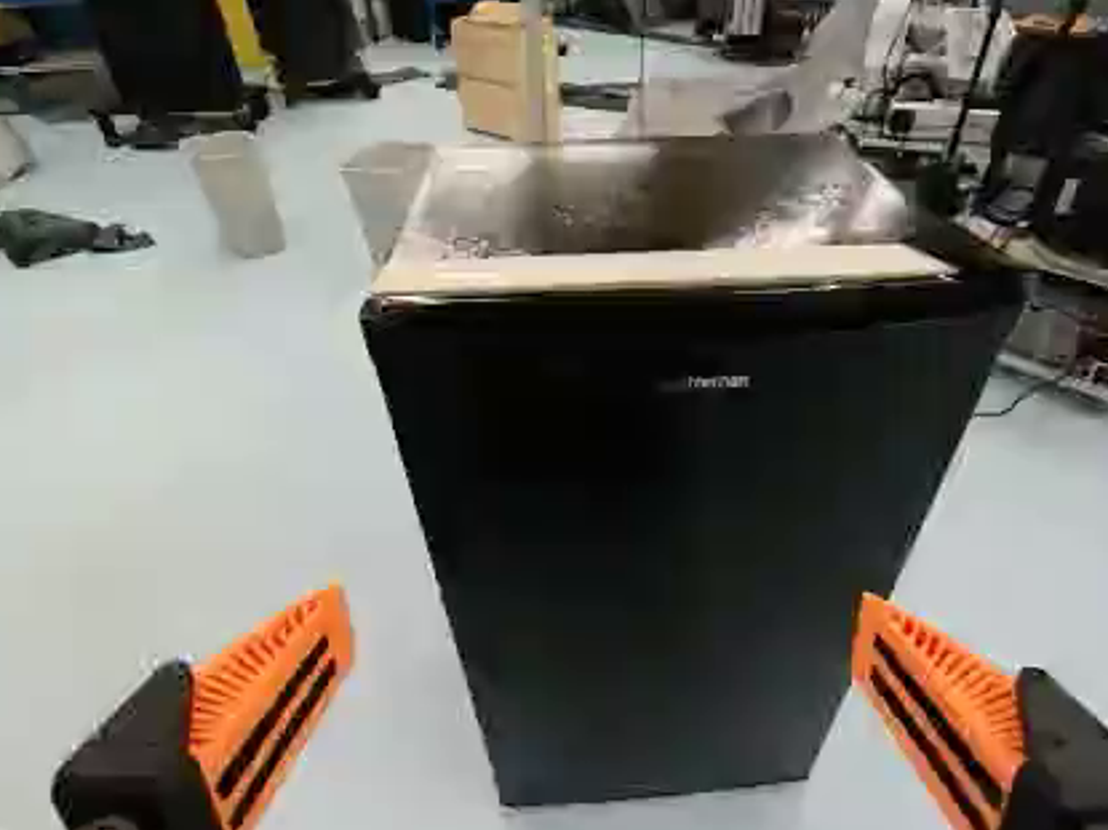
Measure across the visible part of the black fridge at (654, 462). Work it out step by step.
Physical size ≈ 46.3 cm
Edge pixels: (409, 482), (960, 439)
Size in the image = √((960 − 409)² + (482 − 439)²) = 553 px
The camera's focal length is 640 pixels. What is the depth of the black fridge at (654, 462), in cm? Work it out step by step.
Distance = focal length × physical size / size in the image = 640 × 46.3 / 553 = 53.6 cm
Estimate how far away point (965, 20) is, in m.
2.22
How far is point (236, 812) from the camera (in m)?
0.11
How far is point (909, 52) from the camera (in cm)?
231.8
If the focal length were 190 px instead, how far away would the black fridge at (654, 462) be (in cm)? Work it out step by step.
Distance = focal length × physical size / size in the image = 190 × 46.3 / 553 = 15.9 cm
